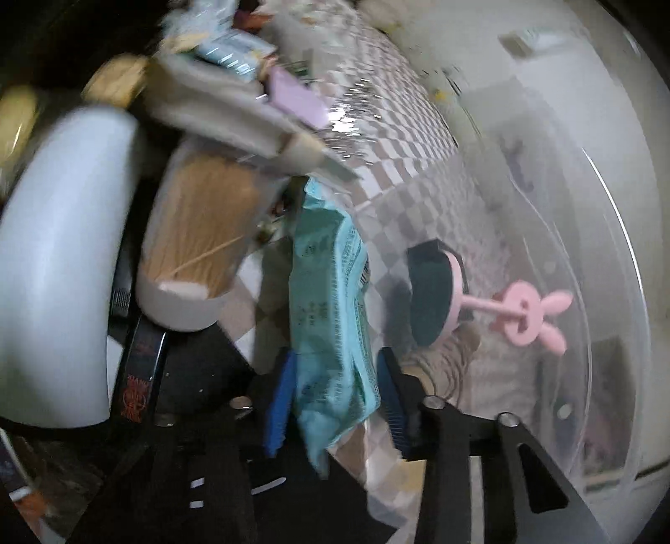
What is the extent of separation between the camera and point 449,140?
0.73m

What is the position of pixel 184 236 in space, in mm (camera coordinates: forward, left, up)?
(91, 62, 21)

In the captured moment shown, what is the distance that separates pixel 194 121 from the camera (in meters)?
0.07

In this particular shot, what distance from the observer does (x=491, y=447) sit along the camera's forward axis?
2.37 inches

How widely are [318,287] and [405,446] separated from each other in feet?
0.26

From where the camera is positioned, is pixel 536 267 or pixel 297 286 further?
pixel 536 267

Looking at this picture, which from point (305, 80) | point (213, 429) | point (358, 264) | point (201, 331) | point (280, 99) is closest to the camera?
point (213, 429)

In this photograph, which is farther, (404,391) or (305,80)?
(305,80)

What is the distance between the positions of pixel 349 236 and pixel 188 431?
11.9cm

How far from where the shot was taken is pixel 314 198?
0.468ft

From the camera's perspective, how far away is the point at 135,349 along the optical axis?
0.09 meters

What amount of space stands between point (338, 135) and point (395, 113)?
272 millimetres

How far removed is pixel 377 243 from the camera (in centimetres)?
26.2

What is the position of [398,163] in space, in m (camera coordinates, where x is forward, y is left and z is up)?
(0.359, -0.095, 0.191)

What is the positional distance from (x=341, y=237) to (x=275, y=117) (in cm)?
6.8

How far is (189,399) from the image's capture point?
107 millimetres

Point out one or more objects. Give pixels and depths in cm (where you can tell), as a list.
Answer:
- teal packet [331, 293]: 11.6 cm
- pink rabbit-handled brush [519, 310]: 22.3 cm
- container [606, 251]
- toothpick jar [196, 242]: 9.6 cm
- white bottle [58, 271]

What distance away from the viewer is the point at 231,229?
106 mm
